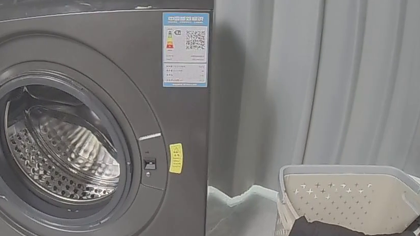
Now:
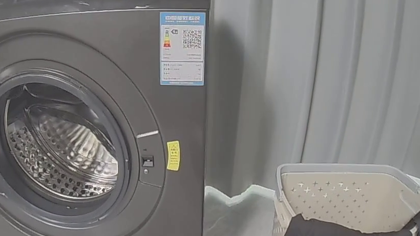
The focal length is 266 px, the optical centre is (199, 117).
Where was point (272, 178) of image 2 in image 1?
[274, 180]
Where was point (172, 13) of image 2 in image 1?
[175, 13]
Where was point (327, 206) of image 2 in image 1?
[329, 207]
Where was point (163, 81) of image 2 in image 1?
[166, 82]
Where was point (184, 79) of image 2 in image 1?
[187, 81]
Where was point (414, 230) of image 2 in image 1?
[417, 231]
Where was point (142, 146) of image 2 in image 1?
[144, 148]
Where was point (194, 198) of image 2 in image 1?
[197, 201]
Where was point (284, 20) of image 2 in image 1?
[286, 20]
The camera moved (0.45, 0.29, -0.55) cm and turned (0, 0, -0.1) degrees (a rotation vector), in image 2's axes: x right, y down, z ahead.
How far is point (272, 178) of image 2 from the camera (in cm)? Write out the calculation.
In image 1: (274, 180)
Lens distortion: small
With the camera's turn undone = (274, 180) rotated by (0, 0, 0.1) degrees = (274, 180)
Shift in x = 274 - 272 = 2 px, too small to triangulate
Depth: about 113.9 cm
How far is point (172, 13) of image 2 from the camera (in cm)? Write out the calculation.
In image 1: (175, 13)
Lens distortion: too large to triangulate
Depth: about 37.3 cm
